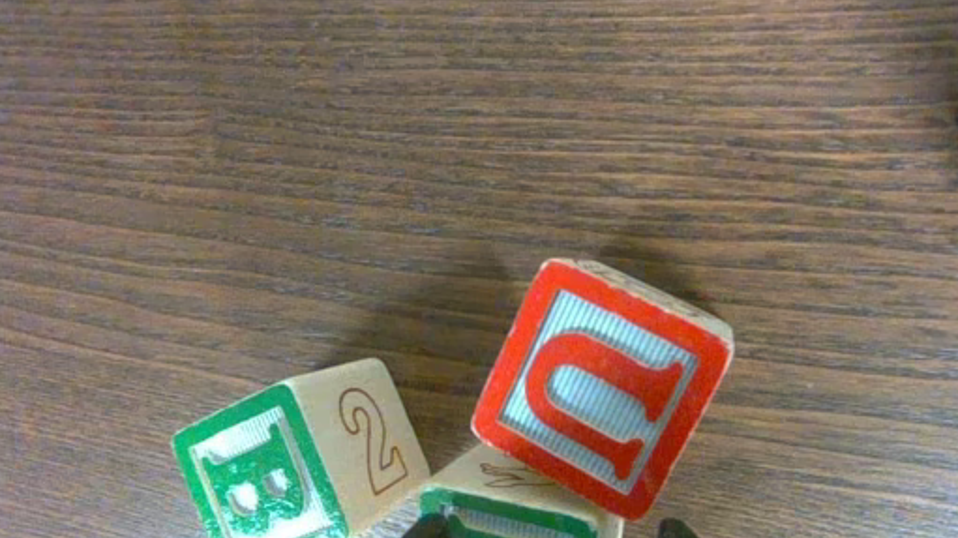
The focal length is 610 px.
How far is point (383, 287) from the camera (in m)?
0.130
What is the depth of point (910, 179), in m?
0.102
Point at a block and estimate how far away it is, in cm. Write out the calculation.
Position in the image: (615, 357)
Edge pixels: (509, 337), (692, 429)
Span in the image = sqrt((692 - 509)**2 + (429 - 337)**2) = 205 px
Actual span ~ 2.9 cm
Depth = focal length * actual span / span in the image = 610 * 2.9 / 205 = 8.6 cm
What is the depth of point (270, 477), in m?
0.104
